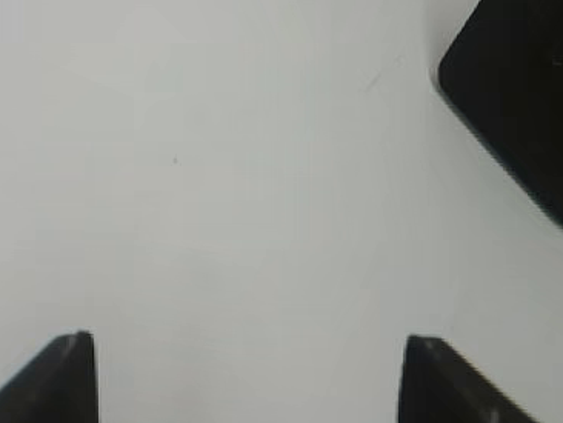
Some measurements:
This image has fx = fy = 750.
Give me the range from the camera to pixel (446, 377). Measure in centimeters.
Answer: approximately 10.4 cm
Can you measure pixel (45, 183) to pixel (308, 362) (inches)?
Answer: approximately 7.4 in
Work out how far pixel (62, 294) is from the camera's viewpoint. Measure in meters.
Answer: approximately 0.397 m
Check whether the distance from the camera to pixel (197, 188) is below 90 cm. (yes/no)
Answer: yes
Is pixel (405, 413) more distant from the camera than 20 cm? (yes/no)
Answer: no
